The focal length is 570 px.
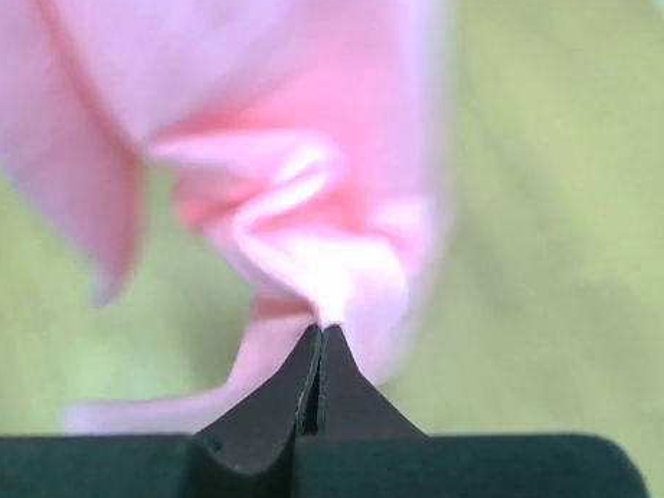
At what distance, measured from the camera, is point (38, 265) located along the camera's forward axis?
43.4 cm

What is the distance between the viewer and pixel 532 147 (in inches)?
18.39

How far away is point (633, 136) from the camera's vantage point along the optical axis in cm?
47.1

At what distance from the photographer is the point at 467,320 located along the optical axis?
1.367ft

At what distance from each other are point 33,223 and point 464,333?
34.1 centimetres

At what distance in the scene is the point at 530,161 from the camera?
46.2cm

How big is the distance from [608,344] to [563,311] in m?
0.04

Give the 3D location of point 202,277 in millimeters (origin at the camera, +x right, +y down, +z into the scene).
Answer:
(-98, 21, 432)

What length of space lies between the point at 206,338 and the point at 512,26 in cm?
37.9

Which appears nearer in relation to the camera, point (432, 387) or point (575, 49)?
point (432, 387)

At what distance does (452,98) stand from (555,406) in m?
0.26

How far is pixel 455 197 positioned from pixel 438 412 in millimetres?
167

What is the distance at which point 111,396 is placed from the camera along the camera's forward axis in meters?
0.40

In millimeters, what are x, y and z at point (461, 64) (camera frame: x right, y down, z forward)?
(113, -161, 496)

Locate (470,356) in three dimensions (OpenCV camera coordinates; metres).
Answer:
(0.100, 0.078, 0.408)

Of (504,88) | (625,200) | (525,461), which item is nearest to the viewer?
(525,461)

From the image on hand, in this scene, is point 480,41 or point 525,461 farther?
point 480,41

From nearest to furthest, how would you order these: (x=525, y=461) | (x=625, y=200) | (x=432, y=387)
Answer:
(x=525, y=461) < (x=432, y=387) < (x=625, y=200)

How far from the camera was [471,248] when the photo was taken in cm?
43.6

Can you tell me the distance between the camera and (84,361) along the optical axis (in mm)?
410

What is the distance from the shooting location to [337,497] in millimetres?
31

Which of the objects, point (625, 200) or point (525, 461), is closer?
point (525, 461)
